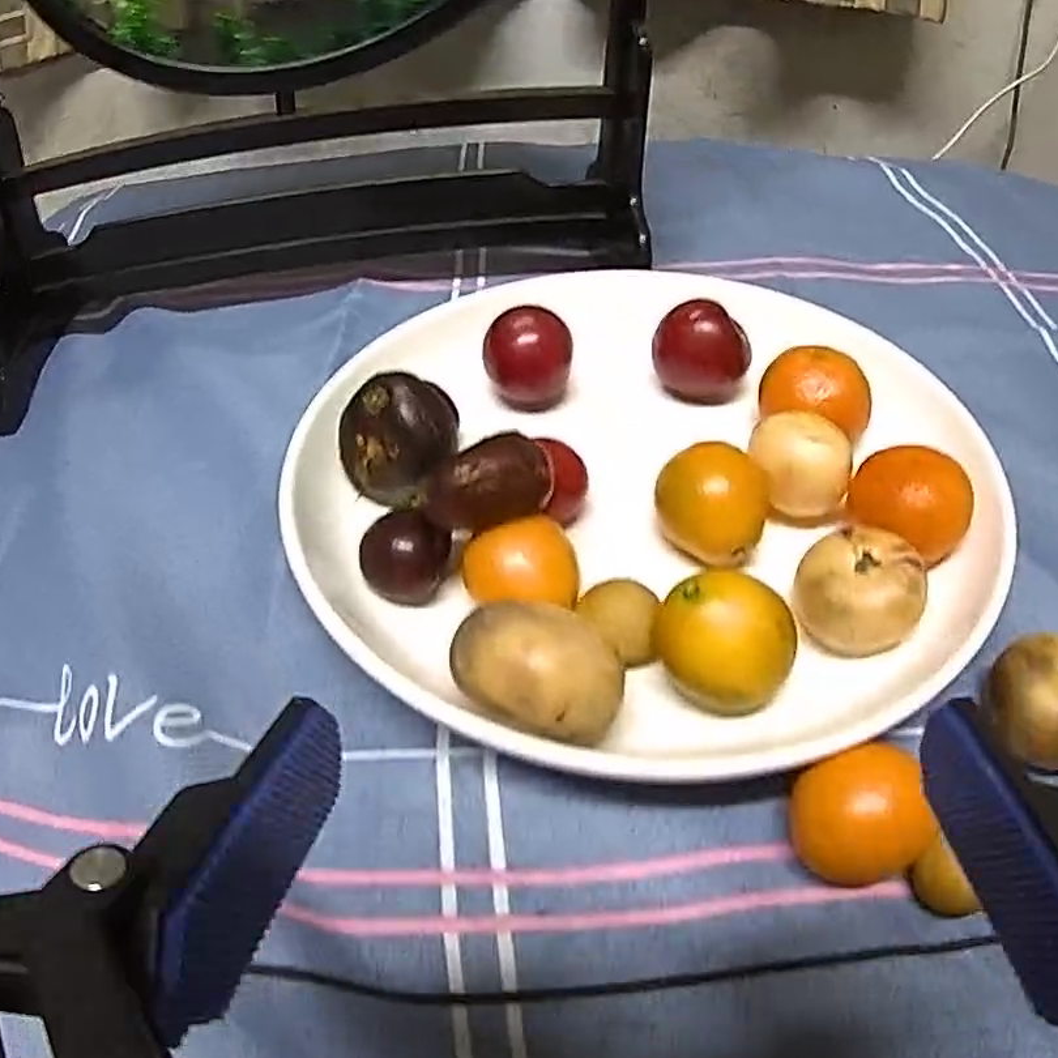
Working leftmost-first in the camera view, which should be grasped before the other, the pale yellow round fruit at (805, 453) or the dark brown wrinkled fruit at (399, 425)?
the dark brown wrinkled fruit
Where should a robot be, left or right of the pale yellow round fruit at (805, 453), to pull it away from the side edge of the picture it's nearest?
left
